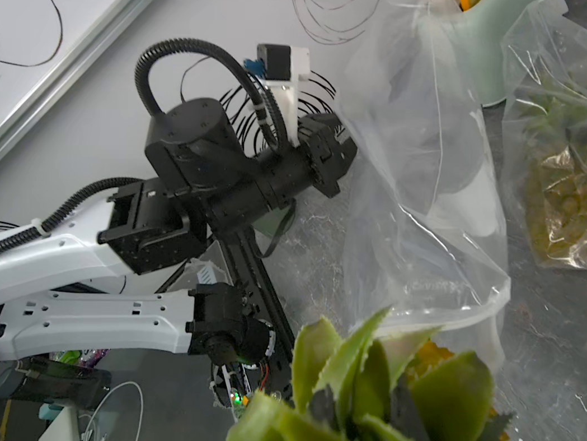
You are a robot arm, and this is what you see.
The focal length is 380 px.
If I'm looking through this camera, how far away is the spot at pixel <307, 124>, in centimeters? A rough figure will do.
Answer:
approximately 39 cm
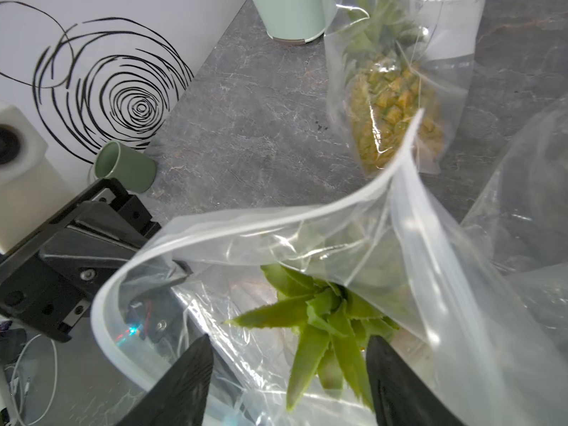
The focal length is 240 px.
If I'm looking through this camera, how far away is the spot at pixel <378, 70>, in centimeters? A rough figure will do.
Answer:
approximately 24 cm
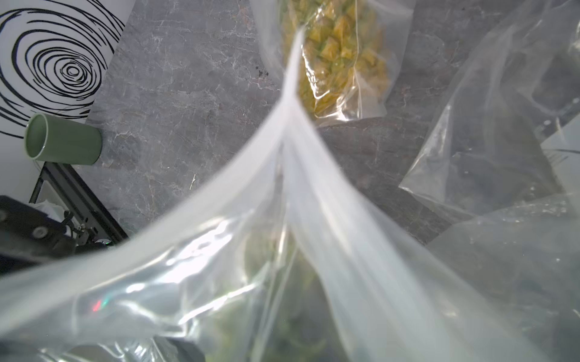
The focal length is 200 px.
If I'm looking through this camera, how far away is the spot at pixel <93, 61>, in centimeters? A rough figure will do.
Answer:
approximately 46 cm
